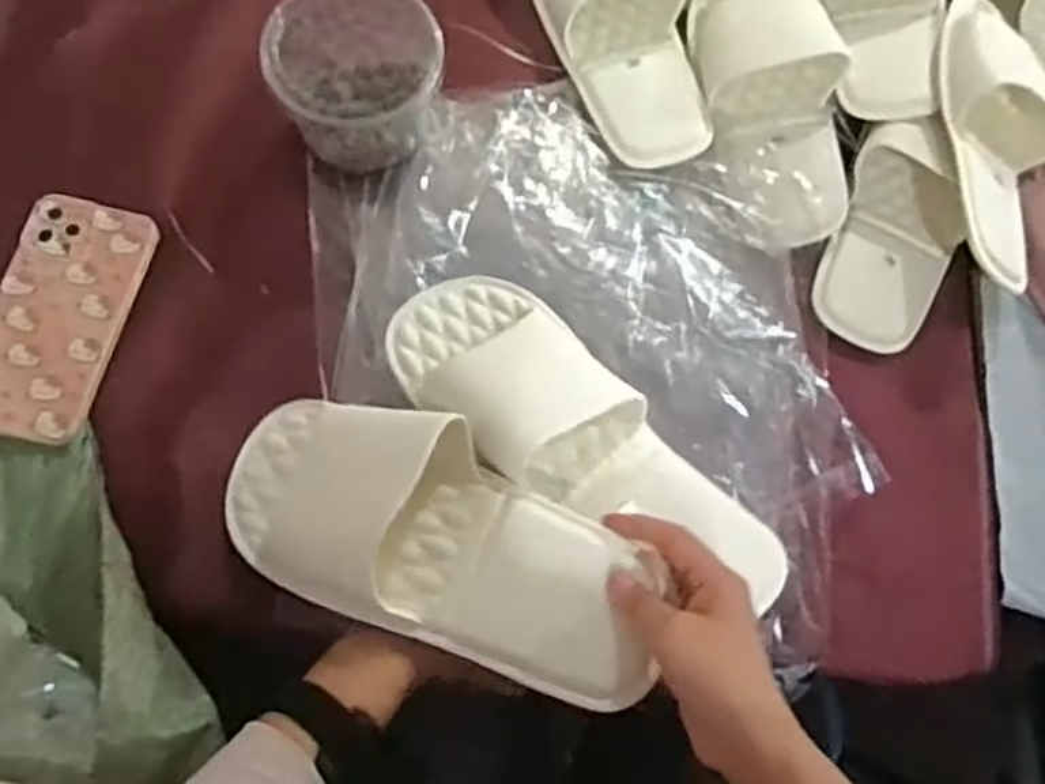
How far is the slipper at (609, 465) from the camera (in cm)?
56.0
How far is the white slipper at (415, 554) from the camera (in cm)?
51.5
